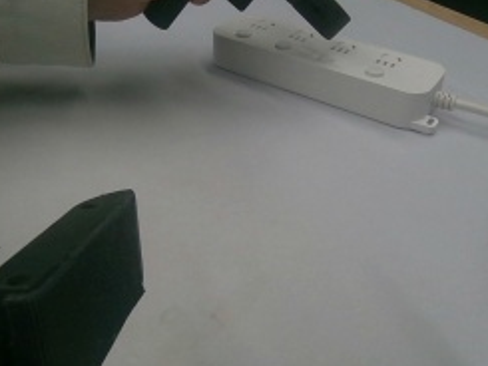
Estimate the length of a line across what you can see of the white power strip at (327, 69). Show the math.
Real size ≈ 19.3 cm
Opposite edges: (214, 37), (431, 99)
Size in pixels = √((431 - 214)² + (99 - 37)²) = 226 px
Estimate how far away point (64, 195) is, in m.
0.256
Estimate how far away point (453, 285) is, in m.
0.218
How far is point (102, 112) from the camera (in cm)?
33.0
